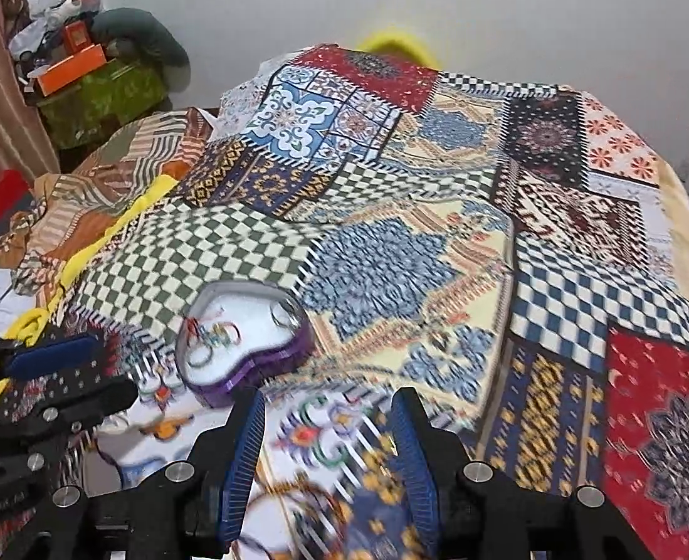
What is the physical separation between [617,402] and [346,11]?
4.583 ft

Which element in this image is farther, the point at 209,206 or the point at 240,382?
the point at 209,206

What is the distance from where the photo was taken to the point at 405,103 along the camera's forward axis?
0.612m

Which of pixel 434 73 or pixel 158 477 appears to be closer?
pixel 158 477

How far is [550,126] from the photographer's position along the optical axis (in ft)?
1.847

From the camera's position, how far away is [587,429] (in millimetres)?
202

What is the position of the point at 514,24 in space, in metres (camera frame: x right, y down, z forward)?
(0.574, -0.858, 0.995)

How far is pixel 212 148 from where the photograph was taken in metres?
0.577

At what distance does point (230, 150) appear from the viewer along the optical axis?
0.495 metres

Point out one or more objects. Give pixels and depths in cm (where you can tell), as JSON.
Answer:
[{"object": "blurred bangle", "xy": [286, 528]}, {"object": "bed", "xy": [524, 215], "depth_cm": 37.8}, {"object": "green box", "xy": [104, 96], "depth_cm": 118.1}]

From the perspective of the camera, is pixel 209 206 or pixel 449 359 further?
pixel 209 206

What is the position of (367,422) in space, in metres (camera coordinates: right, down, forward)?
(0.013, 0.079, 0.206)

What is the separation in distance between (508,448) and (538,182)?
0.345m

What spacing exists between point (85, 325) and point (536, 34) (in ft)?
4.676

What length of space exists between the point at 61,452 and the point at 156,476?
82mm

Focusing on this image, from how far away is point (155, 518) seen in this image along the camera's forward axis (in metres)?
0.058

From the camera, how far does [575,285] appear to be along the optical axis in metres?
0.276

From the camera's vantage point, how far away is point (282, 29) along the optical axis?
4.069 feet
